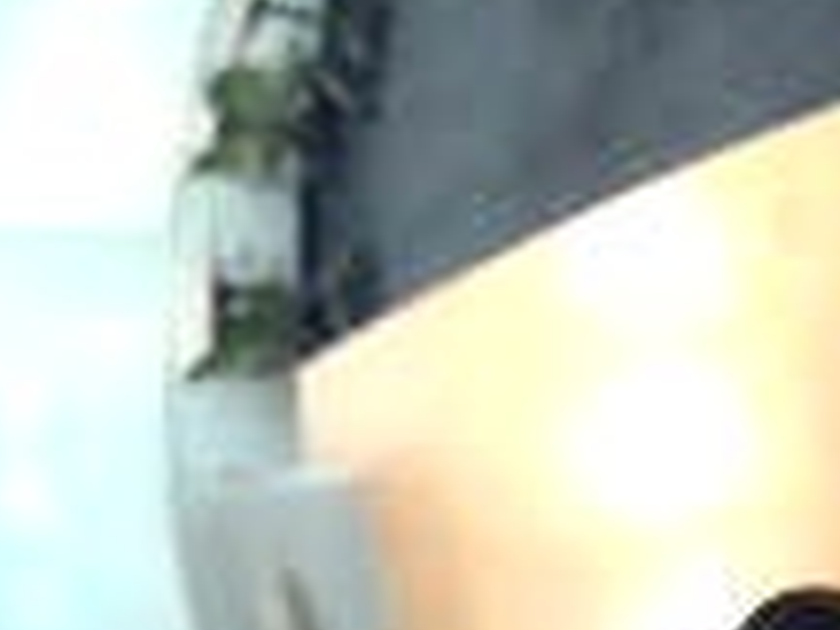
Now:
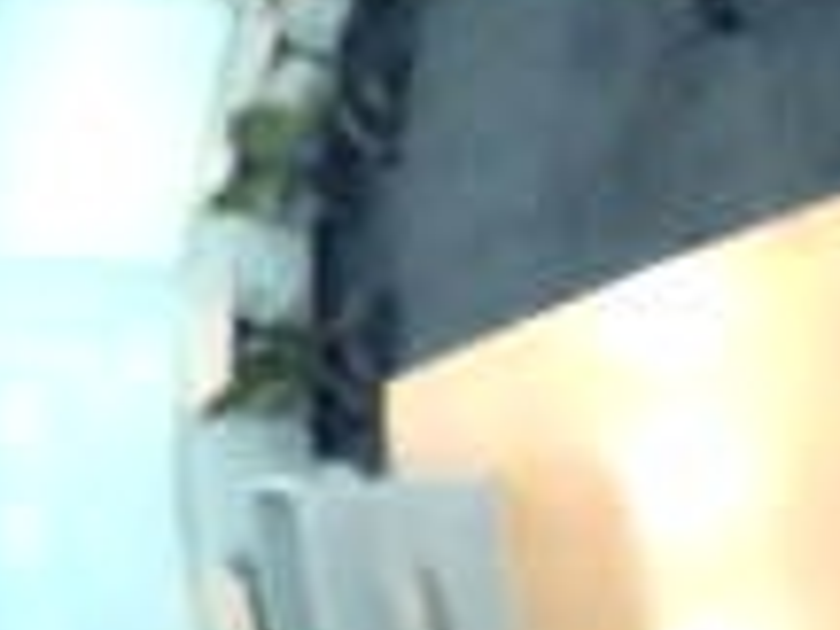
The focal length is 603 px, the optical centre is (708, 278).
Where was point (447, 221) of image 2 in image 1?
[421, 180]
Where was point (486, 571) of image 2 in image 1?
[362, 574]
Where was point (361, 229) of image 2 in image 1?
[343, 187]
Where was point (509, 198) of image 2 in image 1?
[479, 156]
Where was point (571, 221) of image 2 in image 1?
[537, 181]
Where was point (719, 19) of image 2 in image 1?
out of view
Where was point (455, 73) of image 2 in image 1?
[430, 28]
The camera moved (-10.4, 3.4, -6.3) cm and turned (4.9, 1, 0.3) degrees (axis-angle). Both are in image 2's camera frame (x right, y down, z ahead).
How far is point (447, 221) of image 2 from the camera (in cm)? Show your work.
In image 1: (421, 180)
Lens distortion: too large to triangulate
Depth by eye: about 198.9 cm
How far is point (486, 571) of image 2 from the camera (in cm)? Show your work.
In image 1: (362, 574)
Lens distortion: too large to triangulate
Depth by eye: about 45.4 cm
